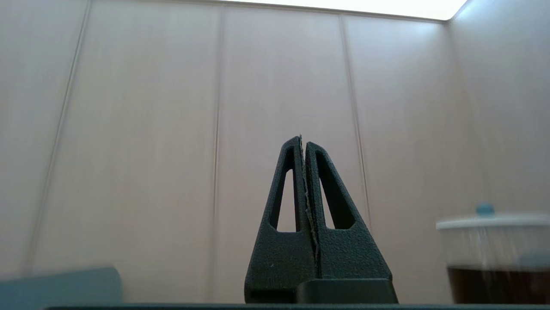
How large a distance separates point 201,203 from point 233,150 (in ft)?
0.536

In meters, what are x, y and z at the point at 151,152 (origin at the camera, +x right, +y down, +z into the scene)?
(-0.325, -0.011, 0.725)

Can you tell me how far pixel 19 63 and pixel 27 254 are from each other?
50.2cm

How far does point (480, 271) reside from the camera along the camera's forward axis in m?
0.516

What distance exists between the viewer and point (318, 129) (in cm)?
80.8

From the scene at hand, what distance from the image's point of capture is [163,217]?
69.4 cm

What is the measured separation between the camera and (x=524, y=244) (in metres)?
0.486

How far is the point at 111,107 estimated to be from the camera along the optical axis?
28.91 inches

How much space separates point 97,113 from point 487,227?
93.2 cm

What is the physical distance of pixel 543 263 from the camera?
46.5cm

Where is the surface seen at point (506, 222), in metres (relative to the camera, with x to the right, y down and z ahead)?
(0.421, 0.121, 0.501)

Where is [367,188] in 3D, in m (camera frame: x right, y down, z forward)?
(0.262, 0.091, 0.793)

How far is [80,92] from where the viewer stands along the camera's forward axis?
73.6cm

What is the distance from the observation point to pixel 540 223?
0.483 m

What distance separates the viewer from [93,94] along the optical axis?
73.6 centimetres

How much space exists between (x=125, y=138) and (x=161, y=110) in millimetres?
117

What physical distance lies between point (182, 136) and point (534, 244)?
77.3cm
